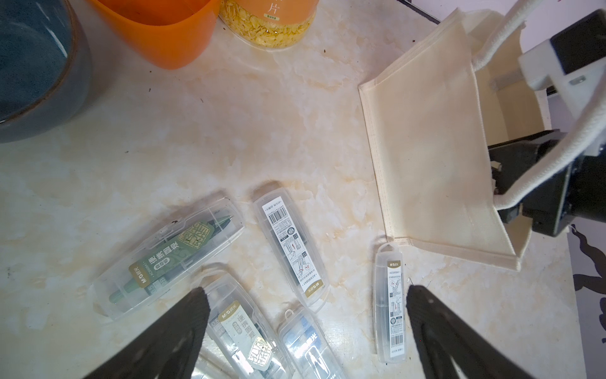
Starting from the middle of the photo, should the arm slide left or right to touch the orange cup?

left

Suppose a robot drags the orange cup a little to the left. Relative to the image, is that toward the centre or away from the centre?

away from the centre

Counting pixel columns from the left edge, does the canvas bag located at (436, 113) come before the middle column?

no

